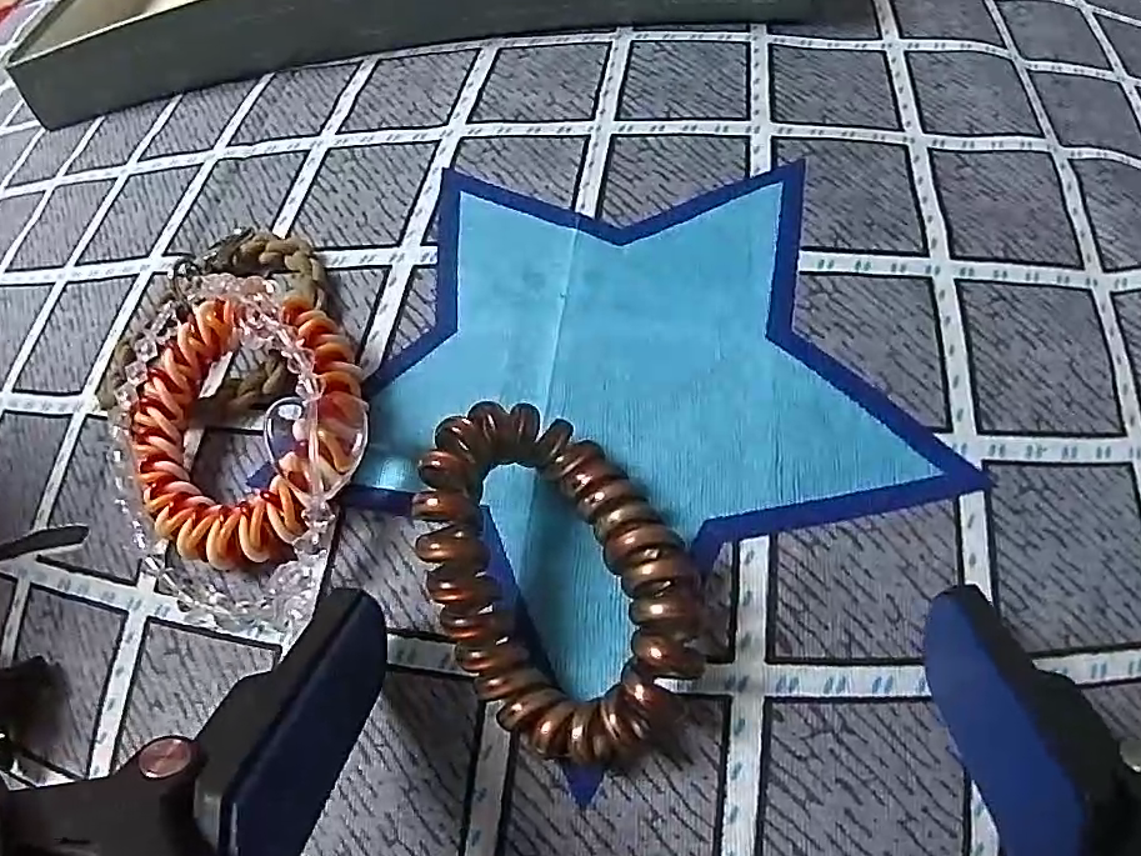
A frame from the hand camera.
Which direction, right or left, would you tug the orange coil @ (251, 530) to get it farther from the middle of the image? Answer in JSON.
=> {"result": "left"}
If you sort the orange coil @ (251, 530) and the blue star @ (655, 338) by negative x ascending, which is at index 0, the orange coil @ (251, 530) or the blue star? Answer in JSON.
=> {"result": "the blue star"}
Calling sorted(objects, key=lambda o: o.y) on pixel coordinates with y pointing down, which is last, the blue star or the orange coil @ (251, 530)? Answer in JSON.
=> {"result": "the orange coil"}
